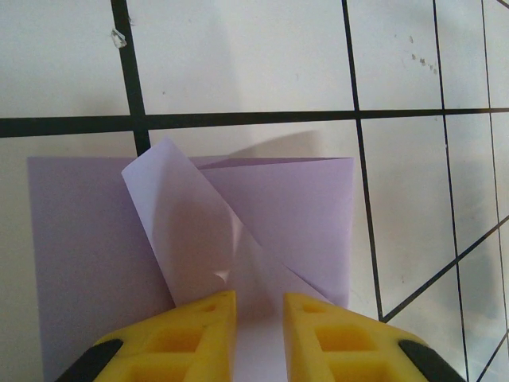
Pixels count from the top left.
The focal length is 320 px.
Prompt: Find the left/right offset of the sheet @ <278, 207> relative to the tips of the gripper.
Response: 7 millimeters to the right

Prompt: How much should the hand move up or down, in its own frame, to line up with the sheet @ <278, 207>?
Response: 22 millimeters up

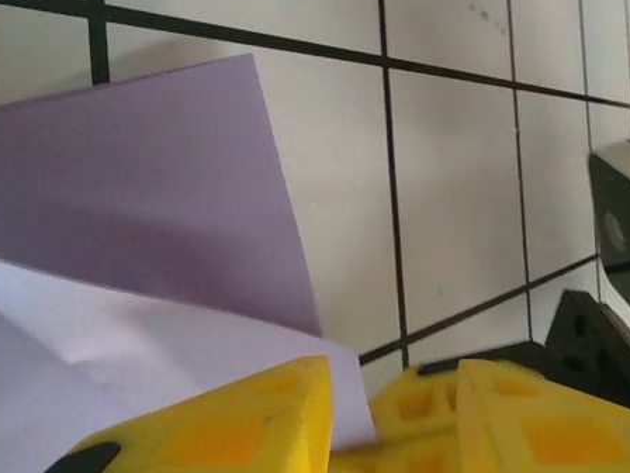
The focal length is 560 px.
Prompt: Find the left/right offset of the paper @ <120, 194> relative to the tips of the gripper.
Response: 61 millimeters to the left

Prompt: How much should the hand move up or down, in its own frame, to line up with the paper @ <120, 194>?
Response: 15 millimeters up

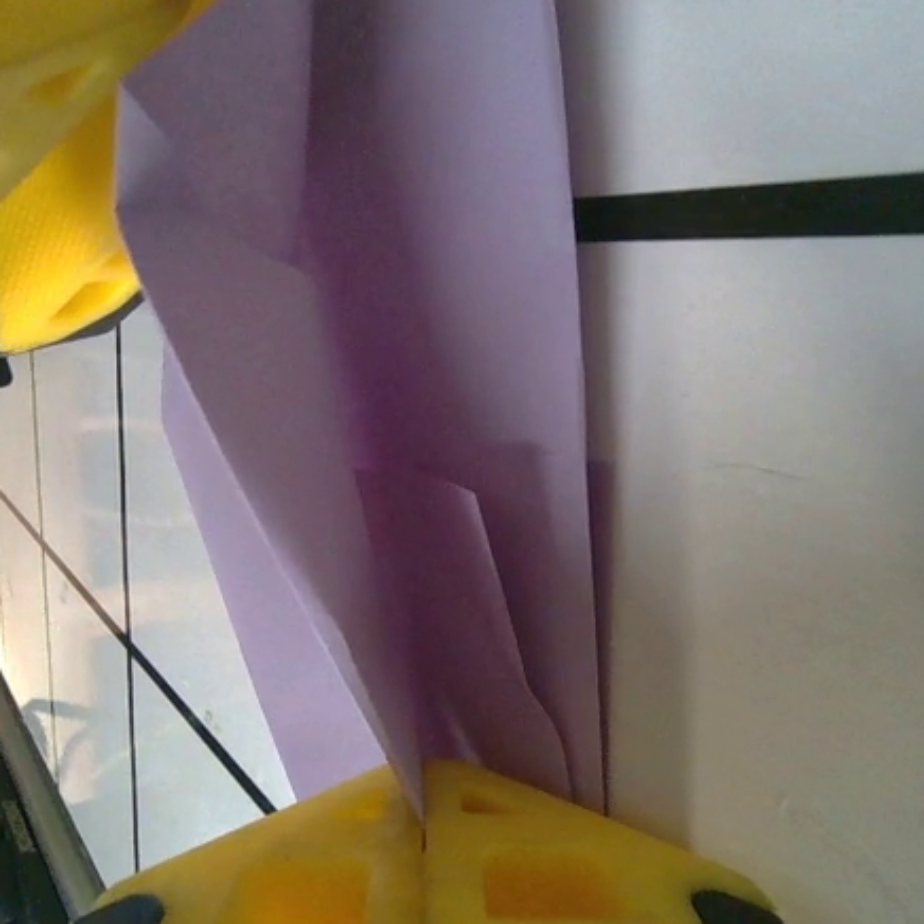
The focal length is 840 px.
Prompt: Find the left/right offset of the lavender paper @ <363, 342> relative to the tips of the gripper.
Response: 7 millimeters to the left

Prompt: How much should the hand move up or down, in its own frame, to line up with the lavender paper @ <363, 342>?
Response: 45 millimeters up

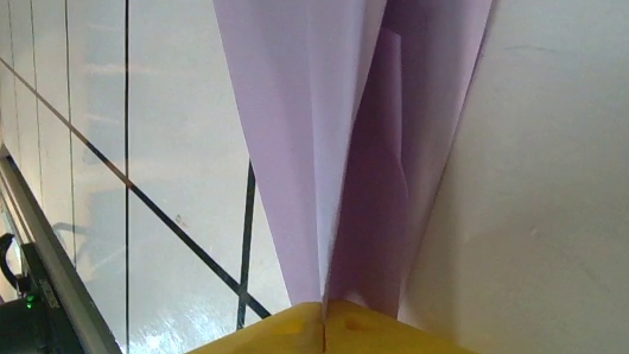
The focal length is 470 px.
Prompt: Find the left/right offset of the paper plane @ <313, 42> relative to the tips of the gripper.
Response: 2 millimeters to the left

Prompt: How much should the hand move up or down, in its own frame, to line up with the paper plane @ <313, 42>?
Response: 49 millimeters up

